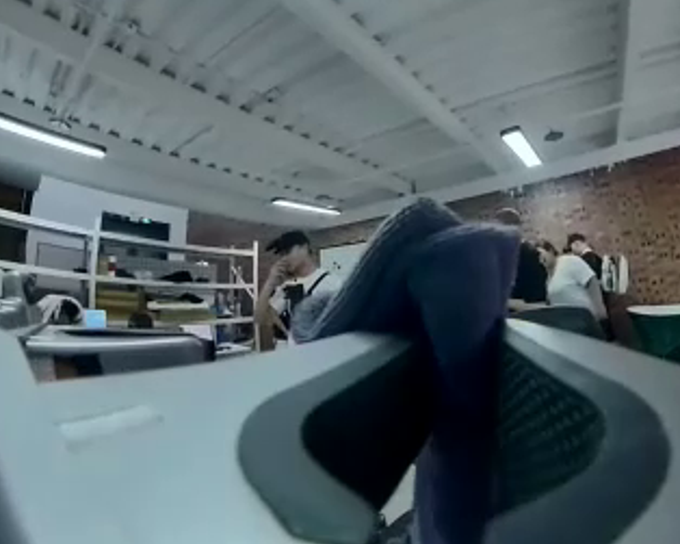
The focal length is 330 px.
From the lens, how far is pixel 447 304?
0.095 meters

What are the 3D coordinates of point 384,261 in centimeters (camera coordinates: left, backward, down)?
(-1.3, -9.8, -0.3)

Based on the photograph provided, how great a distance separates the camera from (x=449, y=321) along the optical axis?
0.315 feet

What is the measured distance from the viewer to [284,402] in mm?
74

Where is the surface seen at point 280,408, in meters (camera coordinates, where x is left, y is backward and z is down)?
(0.013, -0.072, 0.027)

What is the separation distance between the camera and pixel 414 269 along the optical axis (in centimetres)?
9.5

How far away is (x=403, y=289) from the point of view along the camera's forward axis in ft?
0.325

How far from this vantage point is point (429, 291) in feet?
0.313

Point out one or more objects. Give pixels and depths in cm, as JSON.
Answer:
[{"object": "cloth", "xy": [438, 337], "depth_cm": 9.9}]

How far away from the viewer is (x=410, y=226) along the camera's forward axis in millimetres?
94

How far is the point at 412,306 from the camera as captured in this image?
0.330 ft
